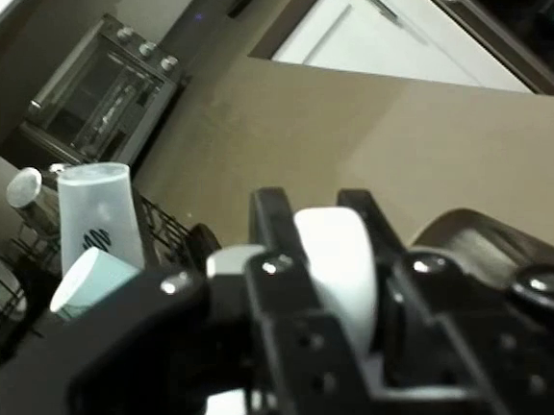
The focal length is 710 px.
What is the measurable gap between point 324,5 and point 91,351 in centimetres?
138.8

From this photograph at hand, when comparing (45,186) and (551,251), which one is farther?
(45,186)

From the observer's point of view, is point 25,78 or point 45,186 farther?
point 25,78

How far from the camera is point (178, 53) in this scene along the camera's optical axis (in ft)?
6.59

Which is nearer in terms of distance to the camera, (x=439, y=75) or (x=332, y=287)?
(x=332, y=287)

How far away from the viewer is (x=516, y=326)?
0.11 m

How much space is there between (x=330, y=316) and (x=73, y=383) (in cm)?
3.8

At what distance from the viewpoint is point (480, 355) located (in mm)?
100

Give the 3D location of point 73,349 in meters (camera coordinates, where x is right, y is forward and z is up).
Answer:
(-0.030, 0.102, -0.021)

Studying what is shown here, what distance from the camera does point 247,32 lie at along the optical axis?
1570mm

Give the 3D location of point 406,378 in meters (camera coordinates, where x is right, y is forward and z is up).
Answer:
(0.022, 0.130, -0.030)

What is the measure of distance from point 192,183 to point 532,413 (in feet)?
3.52

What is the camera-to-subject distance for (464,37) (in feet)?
4.91

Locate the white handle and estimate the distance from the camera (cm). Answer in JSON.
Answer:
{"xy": [339, 263], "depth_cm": 13.9}

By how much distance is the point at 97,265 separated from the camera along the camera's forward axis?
1.861ft

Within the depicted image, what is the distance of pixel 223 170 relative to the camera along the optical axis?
103.8 cm

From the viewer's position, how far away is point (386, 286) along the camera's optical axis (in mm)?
138

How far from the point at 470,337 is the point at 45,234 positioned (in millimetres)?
688
